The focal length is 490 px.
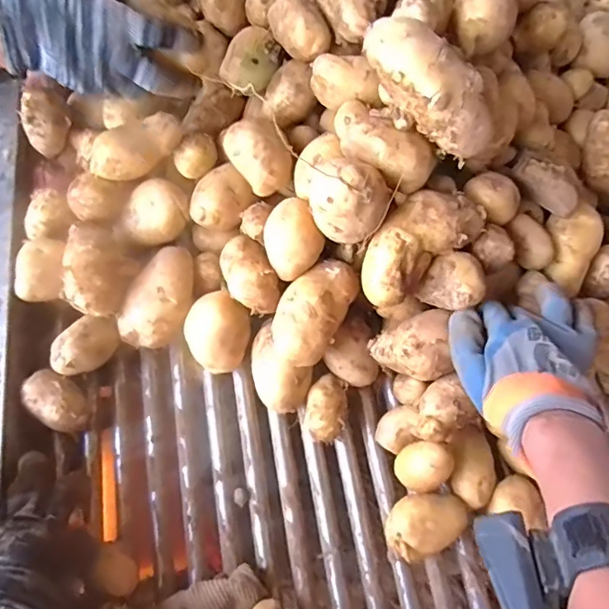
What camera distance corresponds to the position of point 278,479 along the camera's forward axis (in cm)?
48.4

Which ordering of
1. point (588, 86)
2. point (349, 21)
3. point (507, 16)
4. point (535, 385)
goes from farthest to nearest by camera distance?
point (588, 86) → point (349, 21) → point (507, 16) → point (535, 385)

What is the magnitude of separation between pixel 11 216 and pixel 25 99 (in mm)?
139

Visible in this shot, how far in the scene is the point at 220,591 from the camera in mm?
418

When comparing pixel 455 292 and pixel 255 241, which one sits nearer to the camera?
pixel 455 292

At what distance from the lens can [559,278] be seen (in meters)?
0.499

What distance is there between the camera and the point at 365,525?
470 mm

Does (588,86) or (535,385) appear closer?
(535,385)

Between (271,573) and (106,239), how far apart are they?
351mm

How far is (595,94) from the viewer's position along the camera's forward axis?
0.602 meters

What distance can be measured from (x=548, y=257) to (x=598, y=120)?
7.47 inches

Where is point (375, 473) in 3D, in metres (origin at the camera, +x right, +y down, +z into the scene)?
(0.071, 0.167, 0.488)

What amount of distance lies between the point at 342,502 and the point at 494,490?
0.142m

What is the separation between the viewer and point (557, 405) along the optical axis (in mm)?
345

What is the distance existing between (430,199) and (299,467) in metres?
0.285

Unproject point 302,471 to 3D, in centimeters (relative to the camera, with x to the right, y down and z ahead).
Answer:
(-0.2, 16.6, 48.7)

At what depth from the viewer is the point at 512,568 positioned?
0.299m

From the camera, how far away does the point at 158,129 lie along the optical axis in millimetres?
482

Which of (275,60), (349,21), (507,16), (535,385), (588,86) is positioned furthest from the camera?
(588,86)

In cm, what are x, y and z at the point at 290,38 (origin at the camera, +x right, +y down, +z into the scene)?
(-1.4, -25.9, 47.9)

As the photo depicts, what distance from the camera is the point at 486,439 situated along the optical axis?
1.510 ft

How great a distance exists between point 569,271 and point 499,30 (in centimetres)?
23.5

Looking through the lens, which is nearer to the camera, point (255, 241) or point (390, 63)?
point (390, 63)
